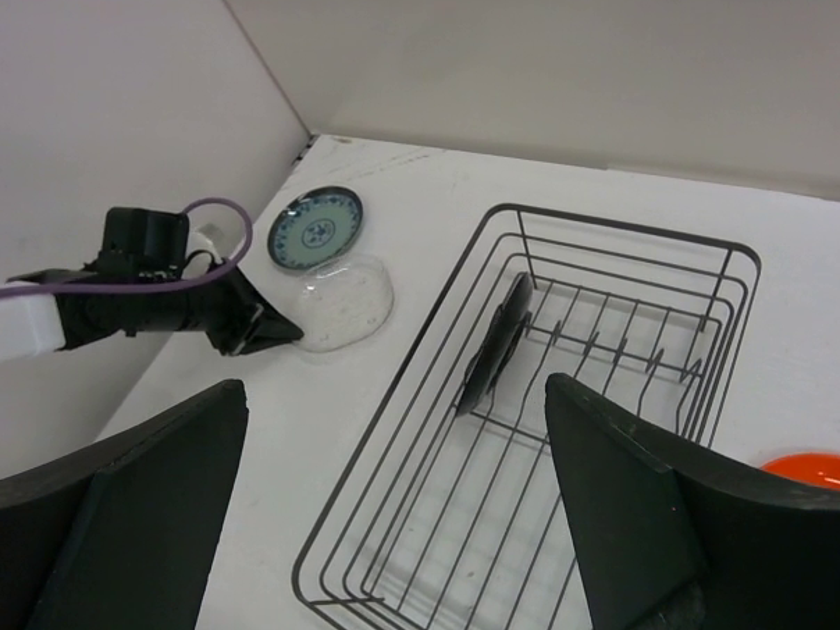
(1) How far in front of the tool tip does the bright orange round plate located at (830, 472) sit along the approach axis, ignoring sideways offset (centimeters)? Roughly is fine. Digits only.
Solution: 10
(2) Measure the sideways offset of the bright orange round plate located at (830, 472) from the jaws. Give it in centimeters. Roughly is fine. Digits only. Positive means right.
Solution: +34
